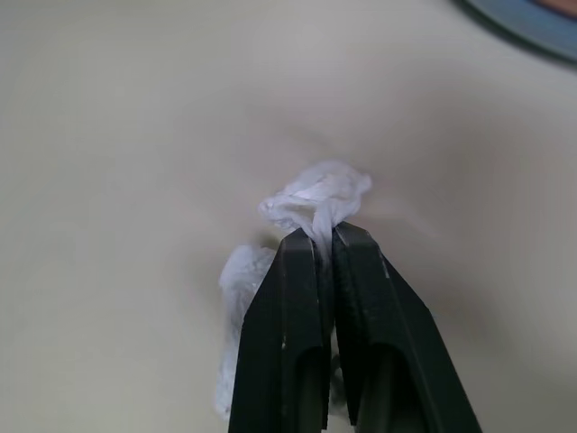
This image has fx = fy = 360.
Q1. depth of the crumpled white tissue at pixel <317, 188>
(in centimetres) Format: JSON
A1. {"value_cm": 10.2}

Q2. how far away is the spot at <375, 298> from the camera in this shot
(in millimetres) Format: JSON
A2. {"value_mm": 64}

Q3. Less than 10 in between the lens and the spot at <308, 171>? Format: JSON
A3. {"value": true}

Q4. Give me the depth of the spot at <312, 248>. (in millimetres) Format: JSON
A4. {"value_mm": 77}

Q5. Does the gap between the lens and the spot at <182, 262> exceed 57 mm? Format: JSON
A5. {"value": true}

